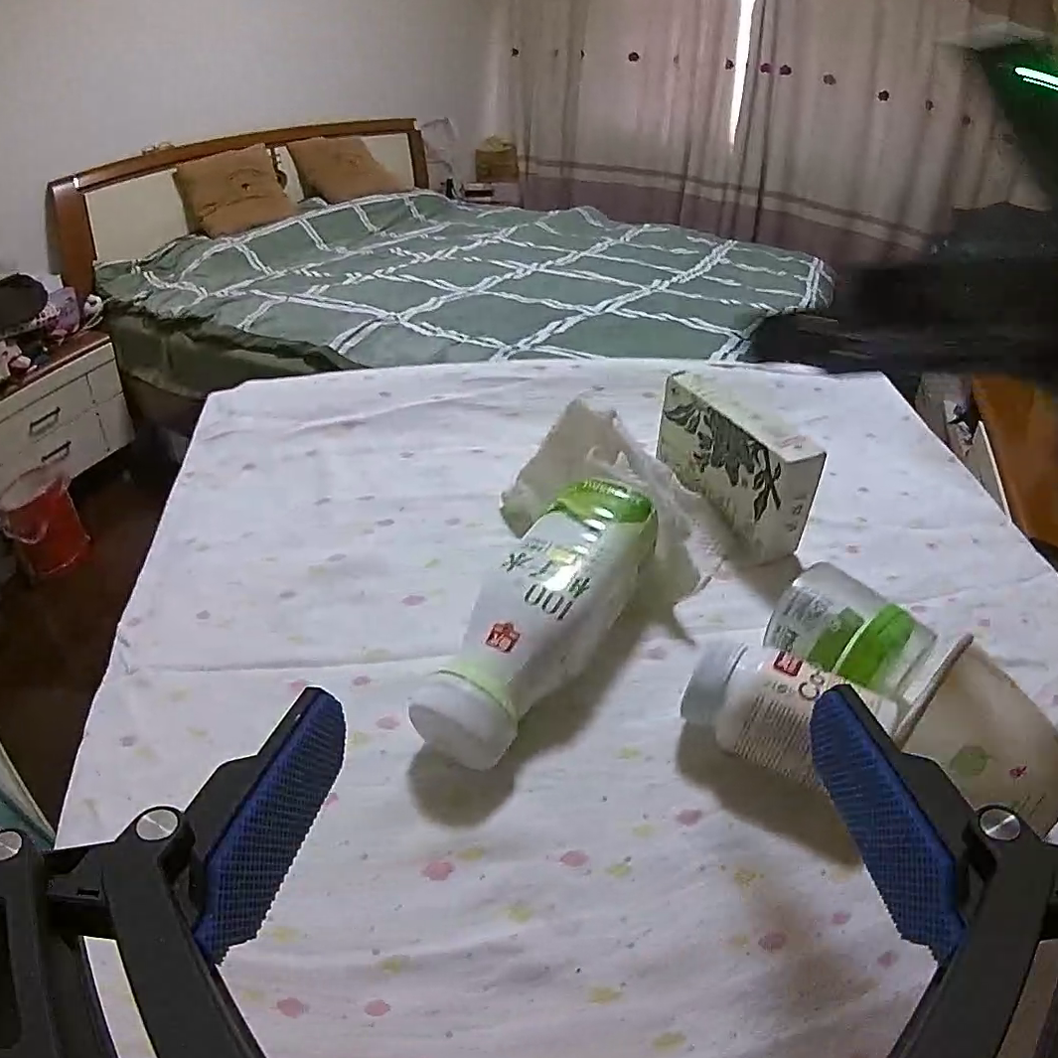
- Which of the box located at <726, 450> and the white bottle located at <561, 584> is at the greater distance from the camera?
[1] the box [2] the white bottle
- [1]
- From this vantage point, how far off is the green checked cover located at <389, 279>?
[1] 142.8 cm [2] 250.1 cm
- [1]
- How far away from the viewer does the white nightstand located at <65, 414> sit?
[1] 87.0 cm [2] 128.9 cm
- [2]
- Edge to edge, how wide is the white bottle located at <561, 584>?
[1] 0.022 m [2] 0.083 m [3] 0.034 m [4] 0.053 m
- [4]
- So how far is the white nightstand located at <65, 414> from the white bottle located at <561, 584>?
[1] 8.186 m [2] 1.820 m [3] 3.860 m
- [2]
